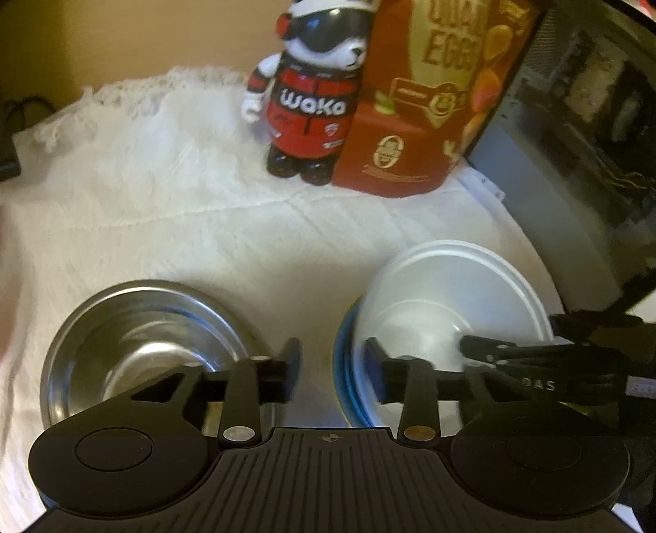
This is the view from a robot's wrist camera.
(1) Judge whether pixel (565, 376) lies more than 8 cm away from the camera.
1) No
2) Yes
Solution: 2
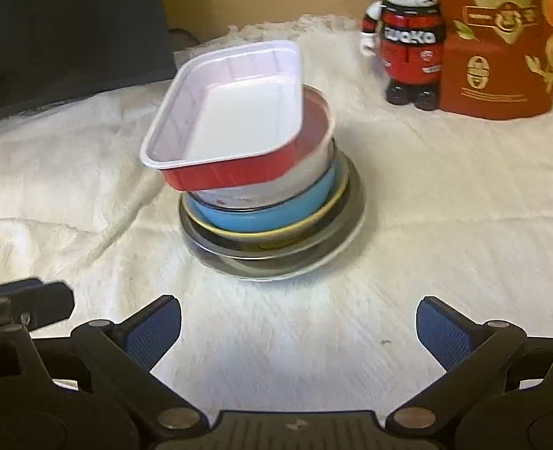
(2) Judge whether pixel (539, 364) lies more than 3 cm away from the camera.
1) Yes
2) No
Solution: 1
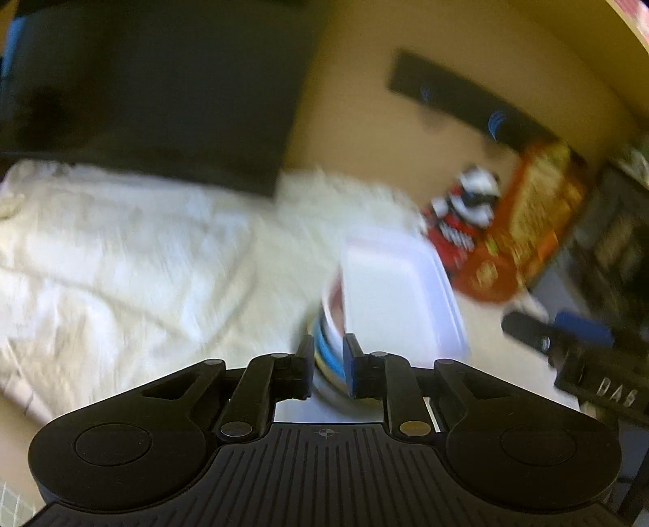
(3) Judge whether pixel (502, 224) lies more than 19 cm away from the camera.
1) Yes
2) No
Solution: 1
